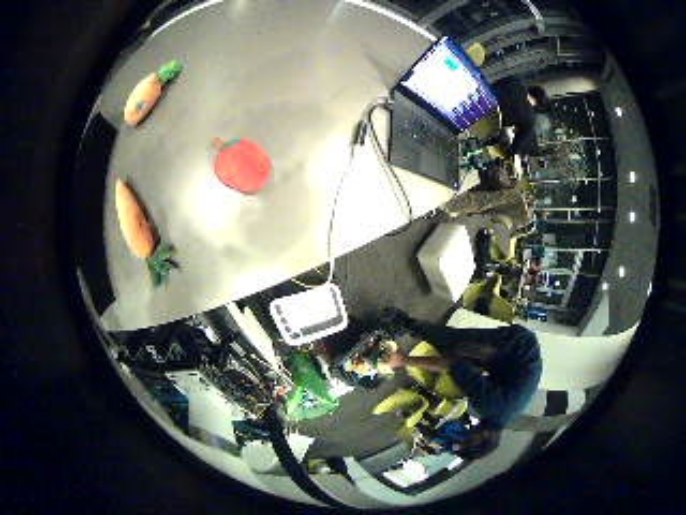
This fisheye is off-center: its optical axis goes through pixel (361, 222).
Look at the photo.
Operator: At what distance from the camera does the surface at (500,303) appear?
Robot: 145.5 cm
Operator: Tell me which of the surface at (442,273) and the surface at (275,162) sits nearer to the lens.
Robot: the surface at (275,162)
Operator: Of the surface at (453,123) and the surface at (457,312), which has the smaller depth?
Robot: the surface at (453,123)
